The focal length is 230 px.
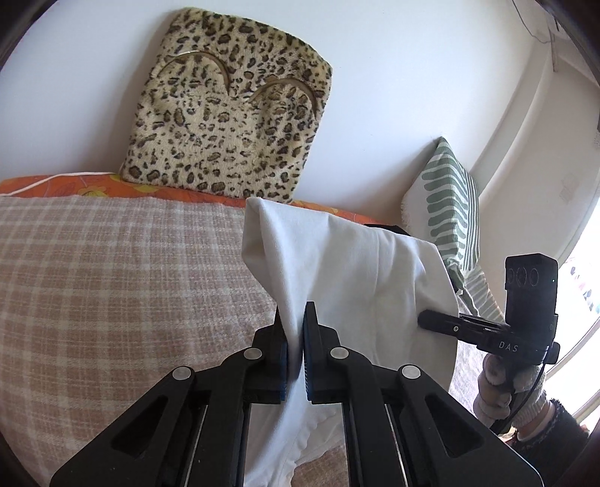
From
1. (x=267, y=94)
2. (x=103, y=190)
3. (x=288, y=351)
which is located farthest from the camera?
(x=267, y=94)

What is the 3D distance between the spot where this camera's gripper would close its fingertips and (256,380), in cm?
6.5

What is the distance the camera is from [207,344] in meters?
0.20

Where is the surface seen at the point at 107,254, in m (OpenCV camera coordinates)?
(-0.226, 0.008, 0.211)

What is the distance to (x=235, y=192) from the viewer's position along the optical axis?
0.42 metres

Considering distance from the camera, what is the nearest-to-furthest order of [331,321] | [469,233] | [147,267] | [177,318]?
[331,321] → [177,318] → [147,267] → [469,233]

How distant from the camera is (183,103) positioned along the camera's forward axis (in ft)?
1.01

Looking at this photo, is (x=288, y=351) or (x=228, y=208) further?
(x=228, y=208)

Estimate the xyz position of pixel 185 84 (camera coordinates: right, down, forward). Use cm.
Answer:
(-19.1, -28.5, 29.2)

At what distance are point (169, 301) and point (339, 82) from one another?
56.6cm

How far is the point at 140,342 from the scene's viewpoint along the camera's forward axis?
0.17m

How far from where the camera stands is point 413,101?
55.3 cm

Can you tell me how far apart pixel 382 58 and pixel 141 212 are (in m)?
0.65

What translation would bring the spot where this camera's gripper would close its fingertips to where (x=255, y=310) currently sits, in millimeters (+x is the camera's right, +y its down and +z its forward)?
(-46, 38, 130)

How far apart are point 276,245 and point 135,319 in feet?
0.58

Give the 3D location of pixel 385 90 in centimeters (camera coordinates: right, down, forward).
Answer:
(25.2, -44.3, 50.1)

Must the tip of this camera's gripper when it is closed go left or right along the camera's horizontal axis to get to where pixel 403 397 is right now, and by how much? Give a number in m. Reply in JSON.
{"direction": "right", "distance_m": 0.034}

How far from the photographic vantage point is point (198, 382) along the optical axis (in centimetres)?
6.4

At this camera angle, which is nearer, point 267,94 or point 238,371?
point 238,371

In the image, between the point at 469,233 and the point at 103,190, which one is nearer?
the point at 103,190

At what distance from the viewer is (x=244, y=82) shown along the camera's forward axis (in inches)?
13.28

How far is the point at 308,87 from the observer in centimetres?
38.3

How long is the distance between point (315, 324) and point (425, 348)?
0.15 meters

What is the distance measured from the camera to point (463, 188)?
793mm

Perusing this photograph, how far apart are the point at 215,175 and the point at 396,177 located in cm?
65.8

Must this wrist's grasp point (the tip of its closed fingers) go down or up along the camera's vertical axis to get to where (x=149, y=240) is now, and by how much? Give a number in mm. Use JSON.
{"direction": "up", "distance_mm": 45}

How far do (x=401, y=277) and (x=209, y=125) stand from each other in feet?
1.26
